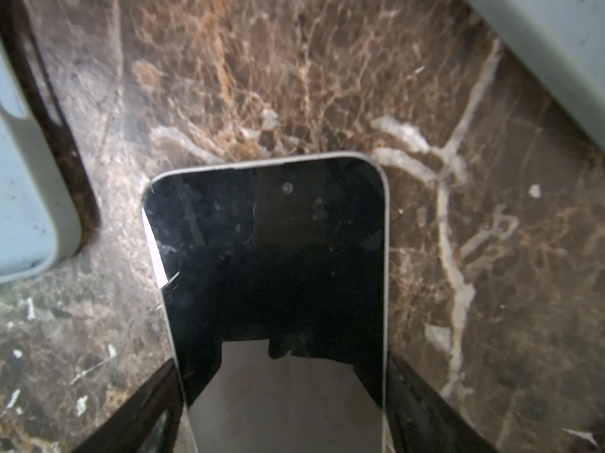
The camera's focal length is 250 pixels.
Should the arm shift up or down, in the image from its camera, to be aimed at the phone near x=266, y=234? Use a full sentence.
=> From the wrist cam's viewpoint, getting the tool on the phone near x=266, y=234 means going up.
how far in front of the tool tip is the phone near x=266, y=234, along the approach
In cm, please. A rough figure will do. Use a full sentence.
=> Moving straight along its axis, the tool tip reaches the level of the phone near x=266, y=234 after 1 cm.
